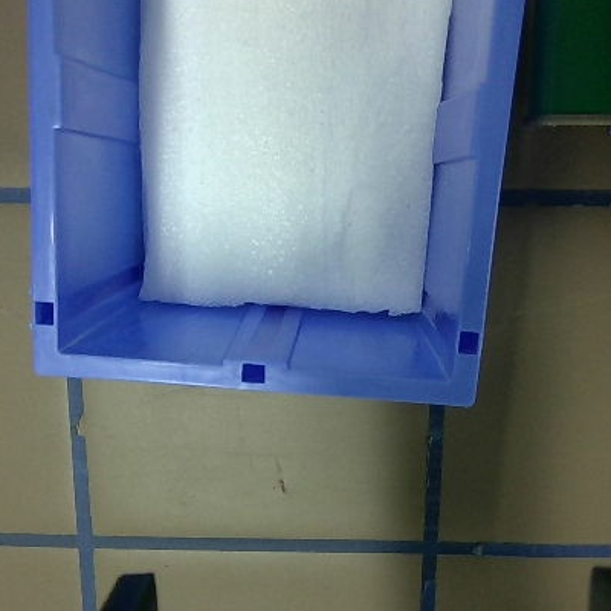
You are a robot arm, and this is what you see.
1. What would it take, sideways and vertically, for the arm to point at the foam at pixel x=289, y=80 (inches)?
1.1 inches left and 6.7 inches up, then it's aligned.
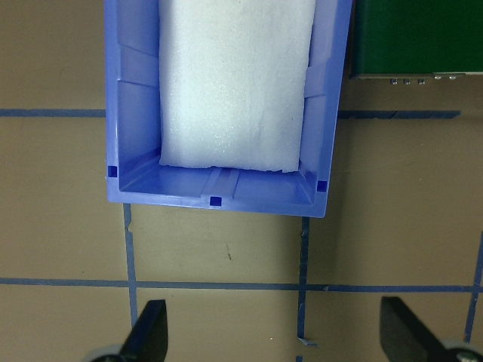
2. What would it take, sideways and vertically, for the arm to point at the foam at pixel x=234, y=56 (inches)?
1.0 inches left and 6.7 inches up, then it's aligned.
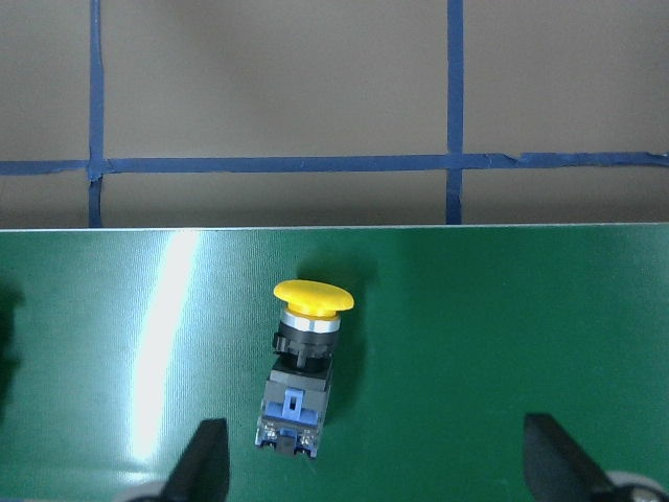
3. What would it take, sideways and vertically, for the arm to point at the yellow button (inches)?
1.0 inches left and 1.0 inches up, then it's aligned.
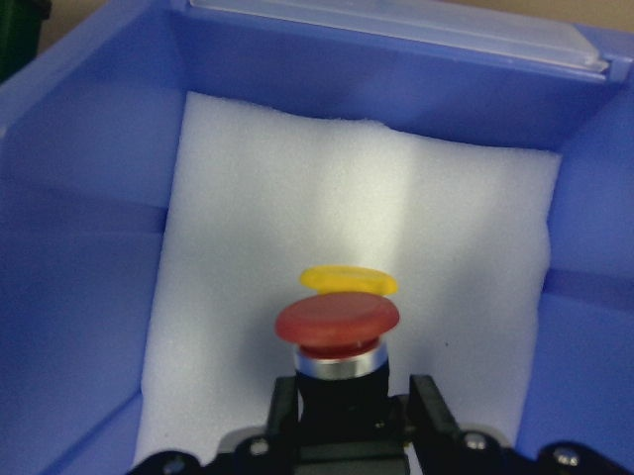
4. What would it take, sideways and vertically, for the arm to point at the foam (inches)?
1.1 inches left and 2.8 inches up, then it's aligned.
